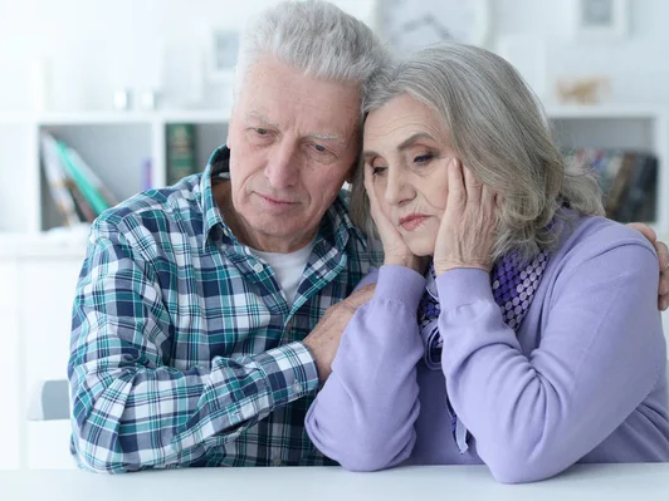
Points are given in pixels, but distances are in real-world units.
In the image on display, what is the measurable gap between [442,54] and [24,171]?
2448 mm

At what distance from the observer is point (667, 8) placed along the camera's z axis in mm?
3494

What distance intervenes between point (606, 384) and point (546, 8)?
2579mm

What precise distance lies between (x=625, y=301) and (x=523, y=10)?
2471 mm

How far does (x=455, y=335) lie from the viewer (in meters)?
1.28

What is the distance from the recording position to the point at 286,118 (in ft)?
5.14

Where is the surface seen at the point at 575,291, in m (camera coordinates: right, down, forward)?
(0.33, 0.06, 1.29)

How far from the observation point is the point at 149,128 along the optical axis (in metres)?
3.53

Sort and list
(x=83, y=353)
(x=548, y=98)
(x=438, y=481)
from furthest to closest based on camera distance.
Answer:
(x=548, y=98)
(x=83, y=353)
(x=438, y=481)

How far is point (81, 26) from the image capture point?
347 cm

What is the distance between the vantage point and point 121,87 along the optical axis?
341 cm

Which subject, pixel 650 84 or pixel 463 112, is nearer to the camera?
pixel 463 112

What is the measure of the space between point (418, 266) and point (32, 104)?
2.37 meters

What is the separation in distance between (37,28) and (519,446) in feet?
9.43

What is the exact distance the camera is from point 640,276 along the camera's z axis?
50.6 inches

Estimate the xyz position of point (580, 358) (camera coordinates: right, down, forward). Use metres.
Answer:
(0.32, 0.14, 1.21)

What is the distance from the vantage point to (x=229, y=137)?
1663 millimetres

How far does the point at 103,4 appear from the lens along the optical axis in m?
3.47

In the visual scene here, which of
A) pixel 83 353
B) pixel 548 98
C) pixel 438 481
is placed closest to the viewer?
pixel 438 481

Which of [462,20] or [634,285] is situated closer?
[634,285]

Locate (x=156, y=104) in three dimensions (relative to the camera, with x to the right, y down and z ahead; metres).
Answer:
(-0.64, -0.52, 3.35)

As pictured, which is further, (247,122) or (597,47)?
(597,47)

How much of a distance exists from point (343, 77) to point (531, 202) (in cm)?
39
